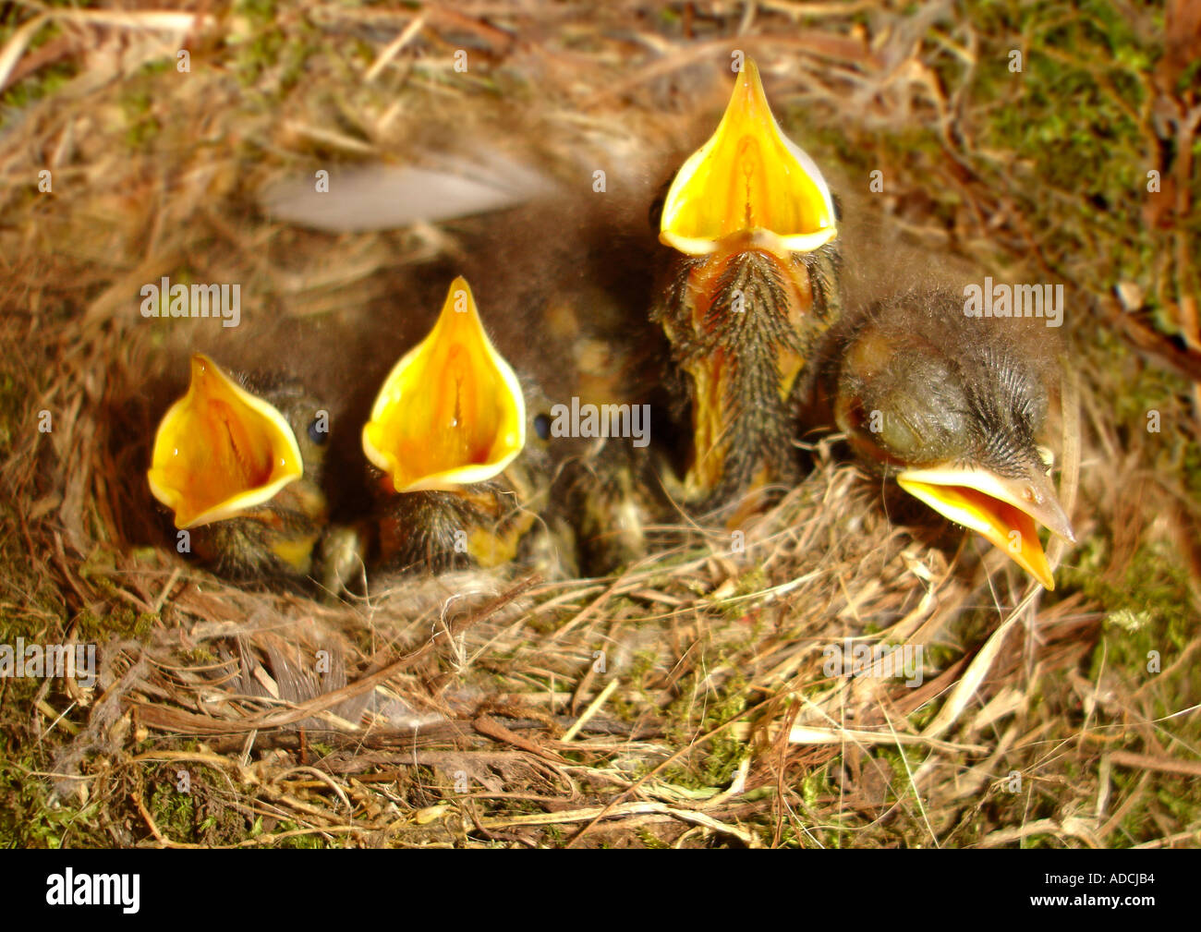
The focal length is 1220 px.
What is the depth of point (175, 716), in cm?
11.0
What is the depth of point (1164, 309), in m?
0.14
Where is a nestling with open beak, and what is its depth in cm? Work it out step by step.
Pixel: (745, 295)
Opposite edges: (731, 500), (756, 67)
Size in the image = √((756 - 731)² + (500 - 67)²) = 434 px
True size ≈ 4.0 cm
Depth = focal length · true size / size in the image = 1220 · 4.0 / 434 = 11.2 cm
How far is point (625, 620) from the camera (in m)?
0.12
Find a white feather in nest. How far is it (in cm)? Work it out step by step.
Pixel: (405, 192)
Opposite edges: (263, 207), (551, 180)
Size in the image = √((551 - 263)² + (207 - 180)²) = 289 px
True size ≈ 3.6 cm
Depth = focal length · true size / size in the image = 1220 · 3.6 / 289 = 15.2 cm
